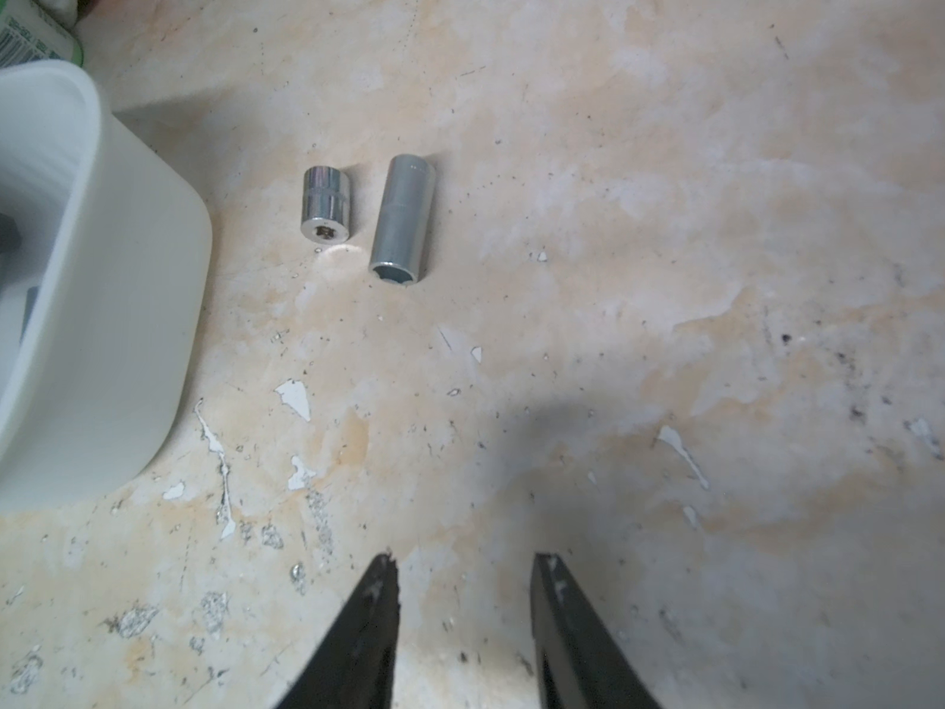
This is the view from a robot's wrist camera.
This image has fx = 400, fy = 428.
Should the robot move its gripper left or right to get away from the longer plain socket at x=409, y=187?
right
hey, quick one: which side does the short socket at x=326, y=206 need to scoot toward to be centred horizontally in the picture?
right
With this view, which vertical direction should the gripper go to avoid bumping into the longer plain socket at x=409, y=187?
down
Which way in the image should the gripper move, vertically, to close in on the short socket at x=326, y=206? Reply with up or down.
up
